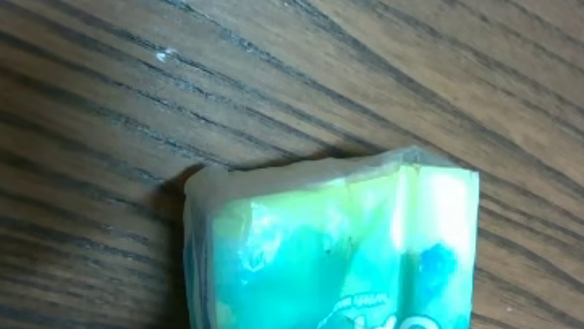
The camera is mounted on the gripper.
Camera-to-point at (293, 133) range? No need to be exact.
10 cm
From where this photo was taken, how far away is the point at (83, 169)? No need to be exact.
9 cm
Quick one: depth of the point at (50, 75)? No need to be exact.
9 cm
